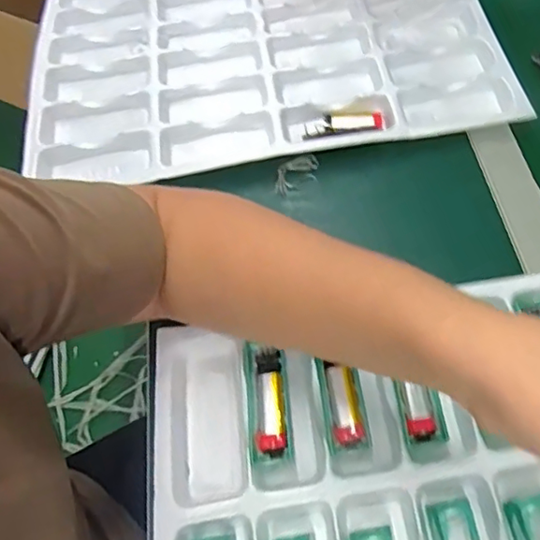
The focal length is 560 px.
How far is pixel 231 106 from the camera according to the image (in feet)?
1.838

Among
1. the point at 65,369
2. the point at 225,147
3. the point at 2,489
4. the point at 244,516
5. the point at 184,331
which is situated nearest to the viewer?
the point at 2,489

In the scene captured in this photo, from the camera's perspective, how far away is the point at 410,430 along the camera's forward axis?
0.385 metres

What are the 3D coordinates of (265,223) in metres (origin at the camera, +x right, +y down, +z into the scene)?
(-0.002, -0.030, 0.344)

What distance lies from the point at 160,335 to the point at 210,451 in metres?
0.086

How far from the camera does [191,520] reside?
0.381 m

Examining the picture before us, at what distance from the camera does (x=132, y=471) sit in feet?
1.836

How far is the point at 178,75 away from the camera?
0.583m

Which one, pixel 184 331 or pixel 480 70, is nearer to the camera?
pixel 184 331

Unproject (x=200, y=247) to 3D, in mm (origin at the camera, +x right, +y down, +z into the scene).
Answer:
(-42, -16, 354)

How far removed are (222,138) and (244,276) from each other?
222 millimetres

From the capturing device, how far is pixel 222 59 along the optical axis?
0.573 meters

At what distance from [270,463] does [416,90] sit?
35.0cm

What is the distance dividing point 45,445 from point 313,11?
47.7 centimetres

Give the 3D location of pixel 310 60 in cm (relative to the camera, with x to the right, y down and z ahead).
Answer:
(4.3, -22.6, 57.4)

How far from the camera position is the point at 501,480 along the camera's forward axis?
37.8cm

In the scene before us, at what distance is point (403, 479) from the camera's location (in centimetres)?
37.3

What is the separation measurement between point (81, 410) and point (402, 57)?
994mm

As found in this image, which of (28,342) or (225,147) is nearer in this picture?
(28,342)

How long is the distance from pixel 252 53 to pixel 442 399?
1.249ft

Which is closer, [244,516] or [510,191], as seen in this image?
[244,516]

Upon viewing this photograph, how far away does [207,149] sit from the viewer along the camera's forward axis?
53.2cm

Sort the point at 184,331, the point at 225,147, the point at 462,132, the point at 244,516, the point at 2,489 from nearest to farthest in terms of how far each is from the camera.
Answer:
the point at 2,489 → the point at 244,516 → the point at 184,331 → the point at 462,132 → the point at 225,147
